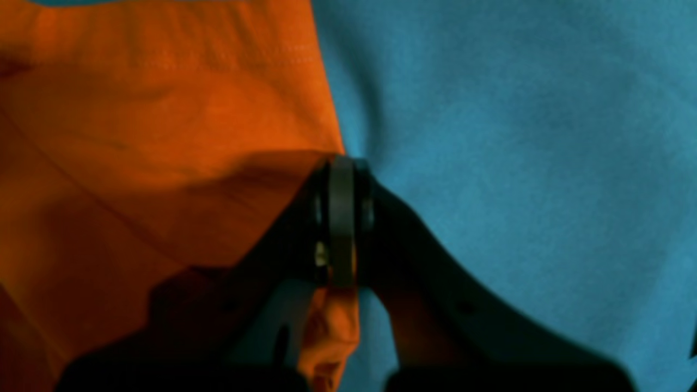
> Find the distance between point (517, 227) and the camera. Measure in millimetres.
117 millimetres.
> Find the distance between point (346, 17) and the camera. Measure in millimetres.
98 millimetres.
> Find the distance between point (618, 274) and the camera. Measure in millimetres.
125 millimetres.
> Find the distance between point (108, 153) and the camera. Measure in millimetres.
109 millimetres.
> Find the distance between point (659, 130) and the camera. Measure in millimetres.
112 millimetres.
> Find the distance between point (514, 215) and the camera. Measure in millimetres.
116 millimetres.
